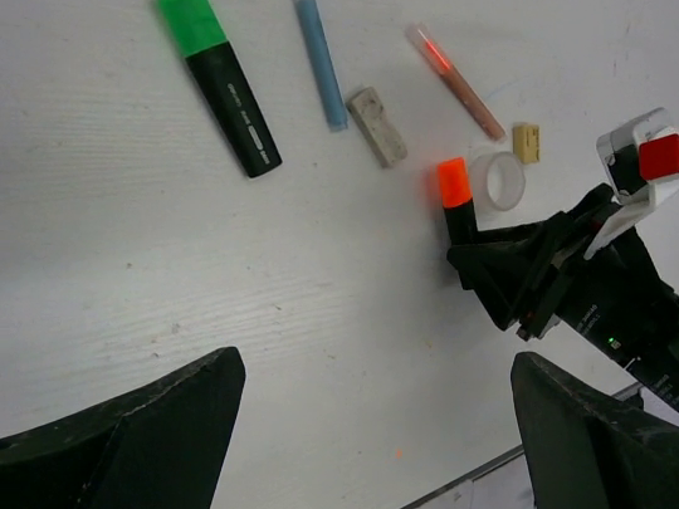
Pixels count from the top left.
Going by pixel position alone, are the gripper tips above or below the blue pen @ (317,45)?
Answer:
Below
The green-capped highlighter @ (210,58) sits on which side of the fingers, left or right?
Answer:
Left
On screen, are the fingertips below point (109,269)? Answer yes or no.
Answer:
Yes
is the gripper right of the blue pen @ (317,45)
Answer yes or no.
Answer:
Yes
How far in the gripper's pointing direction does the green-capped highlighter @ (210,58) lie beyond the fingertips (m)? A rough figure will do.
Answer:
Approximately 0.19 meters
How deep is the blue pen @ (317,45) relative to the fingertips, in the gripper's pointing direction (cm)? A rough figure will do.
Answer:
Approximately 24 centimeters
